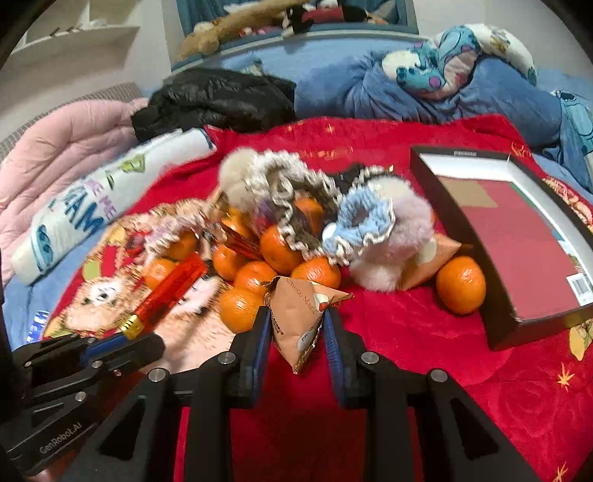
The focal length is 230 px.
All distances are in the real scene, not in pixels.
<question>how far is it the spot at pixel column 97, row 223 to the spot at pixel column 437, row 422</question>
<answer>0.566 m</answer>
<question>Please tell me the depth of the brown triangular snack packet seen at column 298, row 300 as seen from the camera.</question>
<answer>0.114 m</answer>
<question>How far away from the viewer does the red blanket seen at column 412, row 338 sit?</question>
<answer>0.127 m</answer>
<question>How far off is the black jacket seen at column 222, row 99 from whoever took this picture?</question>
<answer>0.633 m</answer>
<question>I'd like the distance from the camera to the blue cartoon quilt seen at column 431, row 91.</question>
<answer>0.504 m</answer>
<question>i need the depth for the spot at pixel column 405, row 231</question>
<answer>0.126 m</answer>
